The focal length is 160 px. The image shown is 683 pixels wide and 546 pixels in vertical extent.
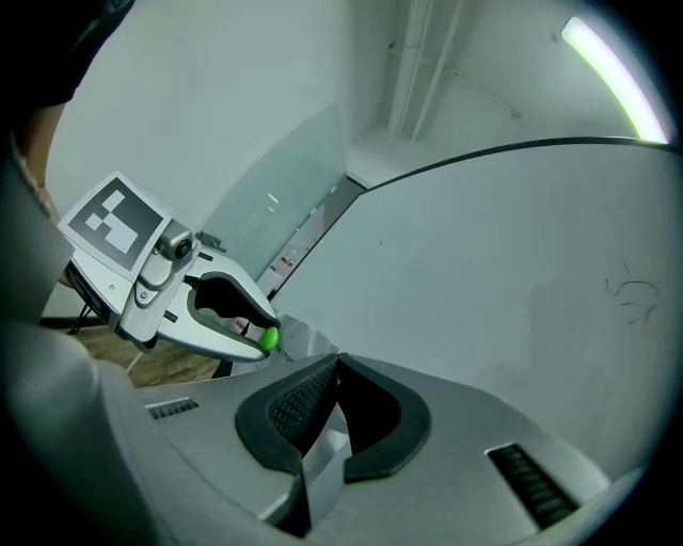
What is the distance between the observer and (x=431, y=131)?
5.671 feet

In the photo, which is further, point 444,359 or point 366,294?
point 366,294

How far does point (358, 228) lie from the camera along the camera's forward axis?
1.393ft

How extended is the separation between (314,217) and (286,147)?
2.997 feet

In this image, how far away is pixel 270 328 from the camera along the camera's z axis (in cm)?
15.7

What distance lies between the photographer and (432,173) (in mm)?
313

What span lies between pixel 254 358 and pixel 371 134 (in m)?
2.68

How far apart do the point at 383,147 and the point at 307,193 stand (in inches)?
51.65

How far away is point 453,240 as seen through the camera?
0.17 m

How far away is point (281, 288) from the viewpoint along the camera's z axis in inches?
24.79

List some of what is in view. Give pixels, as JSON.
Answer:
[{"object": "sheet", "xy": [323, 461]}]

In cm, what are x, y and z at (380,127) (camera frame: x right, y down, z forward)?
(56.4, -211.4, 185.6)

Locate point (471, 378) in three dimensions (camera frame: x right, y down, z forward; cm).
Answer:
(9.0, 7.4, 8.2)

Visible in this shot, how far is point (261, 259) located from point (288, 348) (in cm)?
153.5

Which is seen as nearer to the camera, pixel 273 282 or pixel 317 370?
pixel 317 370

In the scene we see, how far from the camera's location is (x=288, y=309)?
0.42m

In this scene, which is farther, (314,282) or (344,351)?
(314,282)

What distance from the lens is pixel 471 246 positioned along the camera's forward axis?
0.479 ft
